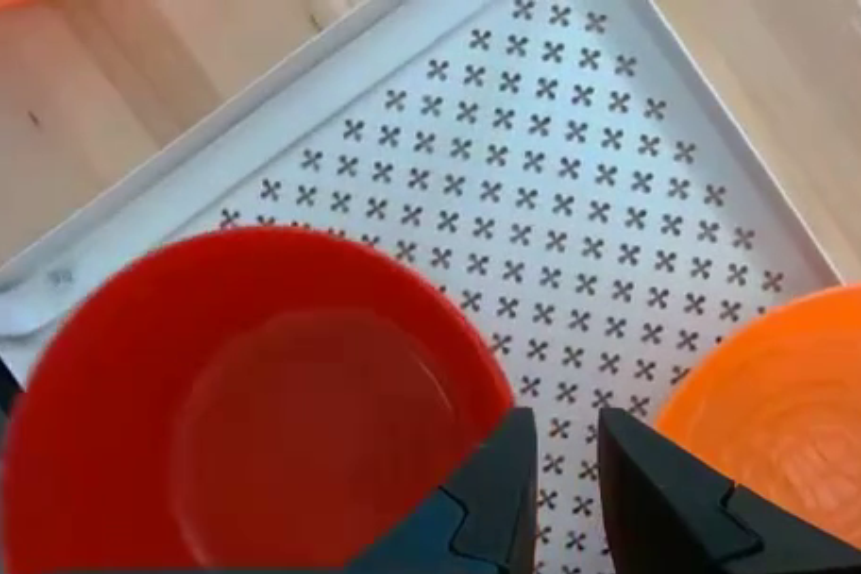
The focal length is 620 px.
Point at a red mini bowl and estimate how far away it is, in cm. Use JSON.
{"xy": [267, 393], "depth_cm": 17.6}
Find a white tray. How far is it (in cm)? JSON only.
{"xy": [501, 135], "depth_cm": 18.9}
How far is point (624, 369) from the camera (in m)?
0.19
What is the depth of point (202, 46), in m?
0.19
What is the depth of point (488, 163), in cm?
18.9
